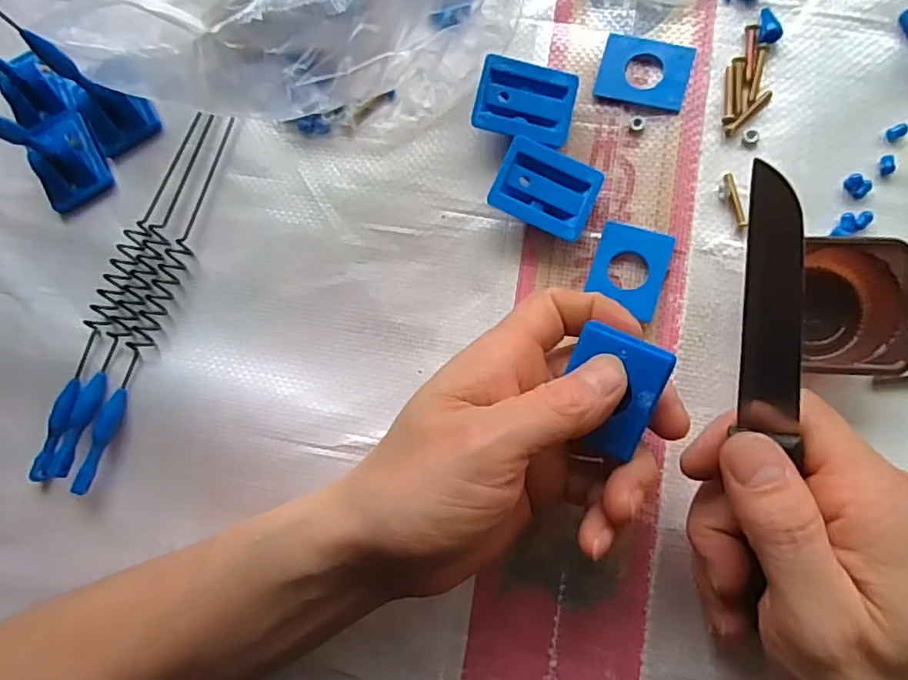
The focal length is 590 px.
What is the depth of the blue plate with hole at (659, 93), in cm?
27.4
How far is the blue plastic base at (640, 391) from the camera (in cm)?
21.4
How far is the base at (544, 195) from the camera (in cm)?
26.9
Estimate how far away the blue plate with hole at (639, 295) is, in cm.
26.4
